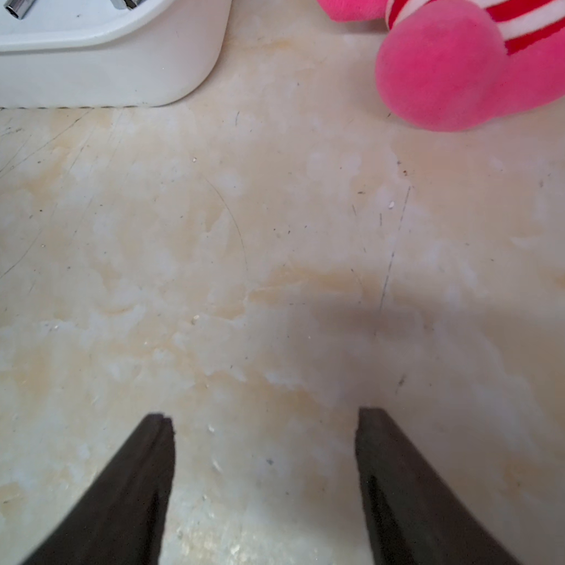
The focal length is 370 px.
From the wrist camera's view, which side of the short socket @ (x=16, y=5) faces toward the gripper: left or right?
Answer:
Right.
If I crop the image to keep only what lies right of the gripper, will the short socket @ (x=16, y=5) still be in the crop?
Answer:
No.
